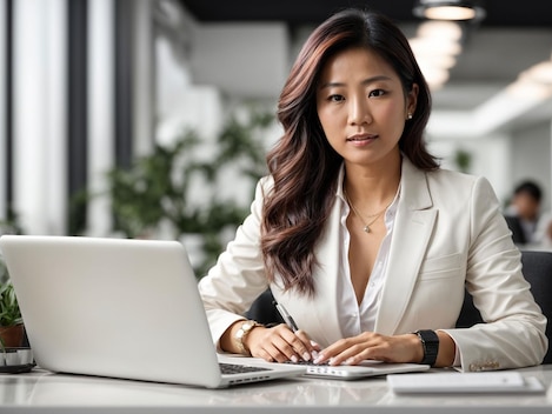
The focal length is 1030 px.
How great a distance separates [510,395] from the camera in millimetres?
1643

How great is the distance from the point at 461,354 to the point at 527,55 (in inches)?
480

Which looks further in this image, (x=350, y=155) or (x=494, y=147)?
(x=494, y=147)

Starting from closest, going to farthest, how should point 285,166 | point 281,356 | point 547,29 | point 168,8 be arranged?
point 281,356
point 285,166
point 168,8
point 547,29

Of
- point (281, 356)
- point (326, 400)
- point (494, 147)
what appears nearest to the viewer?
point (326, 400)

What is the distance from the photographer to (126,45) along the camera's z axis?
31.1 ft

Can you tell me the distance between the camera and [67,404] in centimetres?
162

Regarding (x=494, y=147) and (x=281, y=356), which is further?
(x=494, y=147)

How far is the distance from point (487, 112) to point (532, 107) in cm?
387

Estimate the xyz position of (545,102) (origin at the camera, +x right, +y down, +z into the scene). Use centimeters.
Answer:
(435, -168, 1661)

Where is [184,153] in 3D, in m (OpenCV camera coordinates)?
(-0.79, -0.46, 8.93)

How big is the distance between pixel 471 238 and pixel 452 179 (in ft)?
0.54

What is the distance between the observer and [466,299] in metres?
2.55

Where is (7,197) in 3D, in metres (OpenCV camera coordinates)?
(-1.70, -0.06, 6.56)

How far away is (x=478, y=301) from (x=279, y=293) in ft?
1.51

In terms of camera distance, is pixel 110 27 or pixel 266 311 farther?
pixel 110 27

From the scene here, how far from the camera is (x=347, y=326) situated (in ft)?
7.84

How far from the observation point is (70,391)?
176 centimetres

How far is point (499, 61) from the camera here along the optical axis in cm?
1404

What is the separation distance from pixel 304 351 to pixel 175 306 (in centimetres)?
41

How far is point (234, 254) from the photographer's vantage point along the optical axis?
248cm

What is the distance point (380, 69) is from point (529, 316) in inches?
25.3

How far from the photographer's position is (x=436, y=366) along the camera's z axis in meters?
2.06
